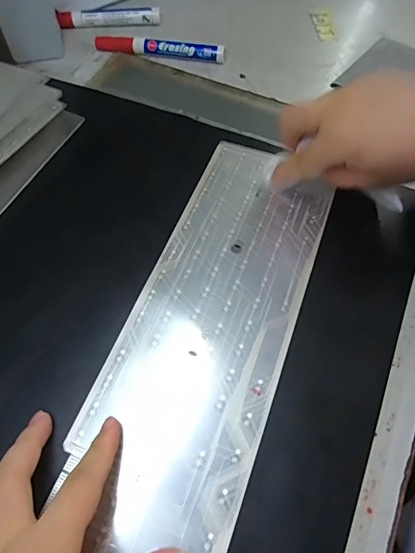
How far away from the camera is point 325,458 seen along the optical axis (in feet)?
0.791

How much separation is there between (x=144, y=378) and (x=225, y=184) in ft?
0.583

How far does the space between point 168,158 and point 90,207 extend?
8.7cm

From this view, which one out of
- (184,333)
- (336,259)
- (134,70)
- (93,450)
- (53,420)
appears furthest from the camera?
(134,70)

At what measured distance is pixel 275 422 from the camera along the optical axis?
0.835 ft

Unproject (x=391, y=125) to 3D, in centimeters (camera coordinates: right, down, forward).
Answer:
(12.3, -10.0, 27.3)

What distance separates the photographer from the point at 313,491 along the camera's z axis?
0.235 meters

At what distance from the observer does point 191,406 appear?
0.855 ft

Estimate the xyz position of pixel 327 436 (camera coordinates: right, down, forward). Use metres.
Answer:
(0.072, 0.097, 0.247)

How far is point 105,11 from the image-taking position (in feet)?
1.535

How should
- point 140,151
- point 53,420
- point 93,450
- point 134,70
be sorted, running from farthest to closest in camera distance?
point 134,70
point 140,151
point 53,420
point 93,450

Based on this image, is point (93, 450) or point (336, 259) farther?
point (336, 259)

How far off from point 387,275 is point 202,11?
0.388 metres

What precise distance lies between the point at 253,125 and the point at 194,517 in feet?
1.071

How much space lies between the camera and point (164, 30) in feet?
1.577

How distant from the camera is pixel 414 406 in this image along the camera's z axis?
0.263 m

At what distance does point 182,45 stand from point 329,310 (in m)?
0.323

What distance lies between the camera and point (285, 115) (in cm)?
30.3

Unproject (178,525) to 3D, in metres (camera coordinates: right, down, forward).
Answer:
(-0.016, 0.139, 0.229)

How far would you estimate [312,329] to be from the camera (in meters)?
0.288

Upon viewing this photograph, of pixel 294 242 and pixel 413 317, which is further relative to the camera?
pixel 294 242

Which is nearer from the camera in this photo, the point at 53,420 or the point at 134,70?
the point at 53,420

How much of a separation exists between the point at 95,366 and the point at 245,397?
0.101m
